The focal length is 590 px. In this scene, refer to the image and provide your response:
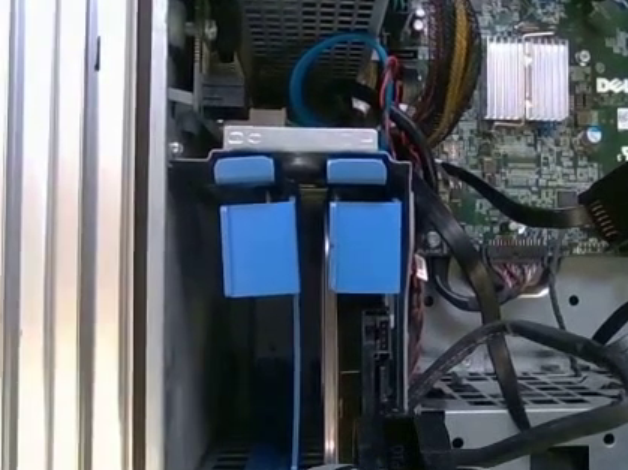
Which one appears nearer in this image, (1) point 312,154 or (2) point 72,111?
(1) point 312,154

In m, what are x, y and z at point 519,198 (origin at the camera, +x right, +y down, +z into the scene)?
(0.108, -0.019, 0.305)

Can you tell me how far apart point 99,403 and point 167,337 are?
190 millimetres

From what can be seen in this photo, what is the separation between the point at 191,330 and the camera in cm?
20.0

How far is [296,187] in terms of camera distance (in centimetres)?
17.7

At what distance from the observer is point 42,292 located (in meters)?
0.325

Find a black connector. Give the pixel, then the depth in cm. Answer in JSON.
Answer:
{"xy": [619, 199], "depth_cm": 11.8}

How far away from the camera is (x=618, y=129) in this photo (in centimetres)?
30.7

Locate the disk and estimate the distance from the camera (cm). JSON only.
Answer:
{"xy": [333, 380], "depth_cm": 17.3}

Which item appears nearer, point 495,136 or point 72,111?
point 495,136

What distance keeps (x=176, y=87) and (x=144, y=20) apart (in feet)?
0.068

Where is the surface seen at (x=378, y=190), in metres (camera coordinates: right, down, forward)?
(0.019, -0.013, 0.173)

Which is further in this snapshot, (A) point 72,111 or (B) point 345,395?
(A) point 72,111

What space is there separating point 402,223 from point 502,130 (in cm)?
16.2

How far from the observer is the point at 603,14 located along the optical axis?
311mm

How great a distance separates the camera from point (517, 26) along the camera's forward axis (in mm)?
310

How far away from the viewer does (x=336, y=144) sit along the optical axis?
0.560 feet

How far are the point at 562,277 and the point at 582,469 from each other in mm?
120

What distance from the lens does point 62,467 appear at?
319 millimetres
